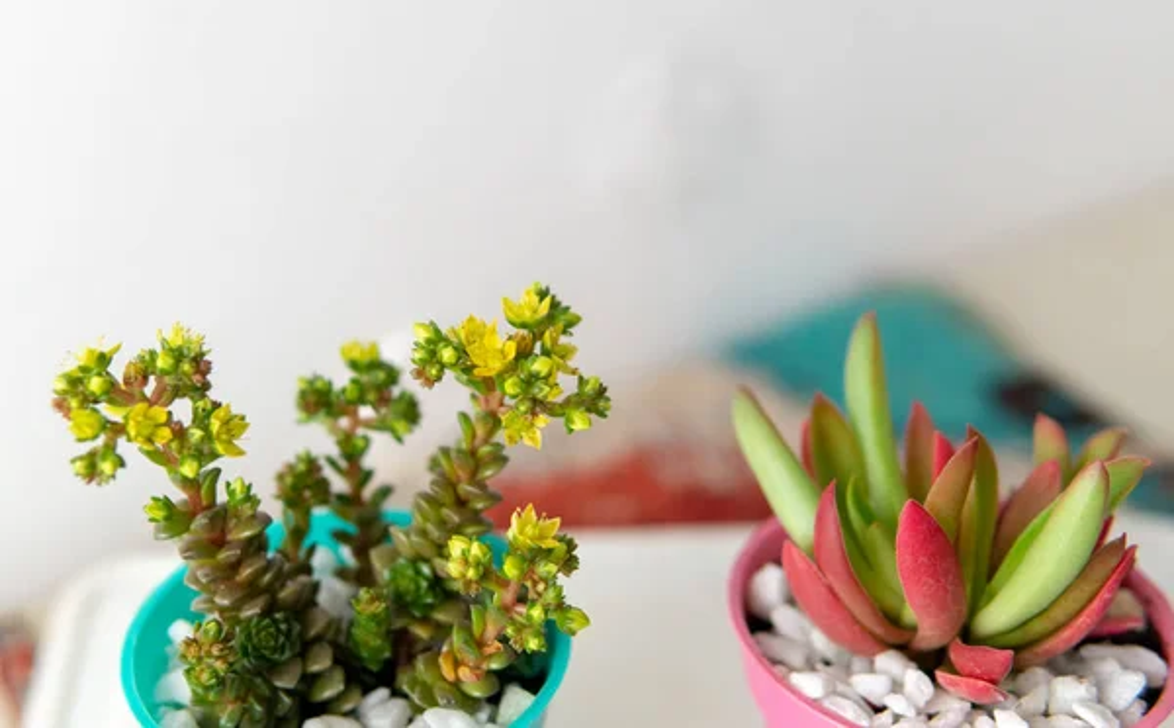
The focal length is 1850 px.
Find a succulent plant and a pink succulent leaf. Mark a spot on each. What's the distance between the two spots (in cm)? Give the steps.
Succulent plant: at (942, 531), depth ~ 30.3 cm
Pink succulent leaf: at (846, 574), depth ~ 31.6 cm
Gap in the image plane ~ 1.6 cm
Depth gap = 31.6 - 30.3 = 1.3 cm
Straight-line distance = sqrt(gap in the image plane**2 + depth gap**2) = sqrt(1.6**2 + 1.3**2) = 2.1 cm
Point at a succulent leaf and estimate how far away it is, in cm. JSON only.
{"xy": [873, 419], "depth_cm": 33.8}
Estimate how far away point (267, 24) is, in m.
0.369
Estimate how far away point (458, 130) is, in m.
0.411
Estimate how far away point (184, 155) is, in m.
0.371
